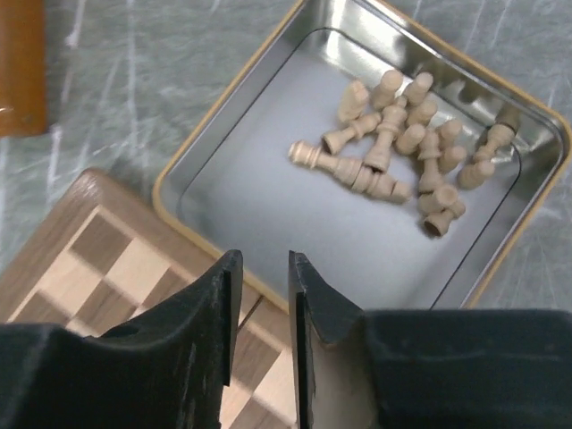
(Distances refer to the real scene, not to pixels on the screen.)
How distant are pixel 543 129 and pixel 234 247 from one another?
20.7cm

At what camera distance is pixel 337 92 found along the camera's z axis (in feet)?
0.923

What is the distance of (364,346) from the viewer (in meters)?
0.037

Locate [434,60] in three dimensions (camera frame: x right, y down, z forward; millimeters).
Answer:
(94, -98, 245)

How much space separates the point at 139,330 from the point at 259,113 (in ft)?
0.738

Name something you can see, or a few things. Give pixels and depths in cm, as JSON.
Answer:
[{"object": "metal tin", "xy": [251, 134], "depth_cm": 27.8}]

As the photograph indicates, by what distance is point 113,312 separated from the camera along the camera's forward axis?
240 millimetres

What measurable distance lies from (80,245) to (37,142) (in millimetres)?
97

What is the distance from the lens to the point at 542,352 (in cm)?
3.2

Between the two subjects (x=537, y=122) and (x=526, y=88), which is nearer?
(x=537, y=122)

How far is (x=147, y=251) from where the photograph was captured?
0.801 ft

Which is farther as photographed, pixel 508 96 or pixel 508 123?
pixel 508 123

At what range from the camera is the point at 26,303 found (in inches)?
9.50

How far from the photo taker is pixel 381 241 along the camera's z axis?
267 millimetres

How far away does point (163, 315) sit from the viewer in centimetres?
8.7

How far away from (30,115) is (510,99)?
1.033 feet

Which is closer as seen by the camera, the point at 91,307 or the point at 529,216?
the point at 529,216

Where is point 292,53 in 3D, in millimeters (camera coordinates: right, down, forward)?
(5, -120, 287)
